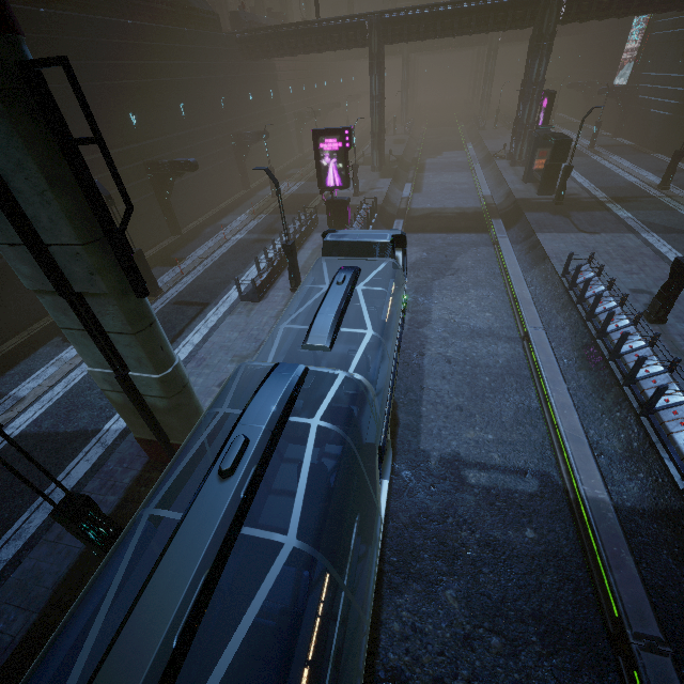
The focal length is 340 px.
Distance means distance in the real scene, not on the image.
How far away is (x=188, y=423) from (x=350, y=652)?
575 cm

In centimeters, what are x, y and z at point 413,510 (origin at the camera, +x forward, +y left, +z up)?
(934, -194, -460)

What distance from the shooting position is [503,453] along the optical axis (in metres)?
10.5

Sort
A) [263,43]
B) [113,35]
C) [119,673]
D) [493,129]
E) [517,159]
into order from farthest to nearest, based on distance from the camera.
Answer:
[493,129], [517,159], [263,43], [113,35], [119,673]

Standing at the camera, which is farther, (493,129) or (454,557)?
(493,129)

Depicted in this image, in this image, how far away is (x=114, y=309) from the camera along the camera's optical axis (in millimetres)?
6340

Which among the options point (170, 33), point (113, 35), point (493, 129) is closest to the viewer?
point (113, 35)

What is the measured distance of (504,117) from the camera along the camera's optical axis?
173 ft

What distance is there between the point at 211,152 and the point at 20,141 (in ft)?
94.5

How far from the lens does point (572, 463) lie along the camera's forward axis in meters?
9.27

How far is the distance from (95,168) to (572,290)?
25425 millimetres

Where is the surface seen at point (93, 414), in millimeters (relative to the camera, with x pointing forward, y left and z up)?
(11648, 8463, -2457)

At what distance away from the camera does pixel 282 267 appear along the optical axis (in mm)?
19094

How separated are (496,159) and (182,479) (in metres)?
40.7

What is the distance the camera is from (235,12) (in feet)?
111

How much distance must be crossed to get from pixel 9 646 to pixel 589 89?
228ft

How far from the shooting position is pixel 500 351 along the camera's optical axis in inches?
556

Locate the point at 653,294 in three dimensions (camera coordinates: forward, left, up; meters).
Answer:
(14.54, -13.24, 2.02)

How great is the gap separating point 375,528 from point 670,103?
46486 mm

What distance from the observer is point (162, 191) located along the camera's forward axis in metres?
23.2

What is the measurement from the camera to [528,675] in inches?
263

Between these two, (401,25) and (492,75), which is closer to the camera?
(401,25)
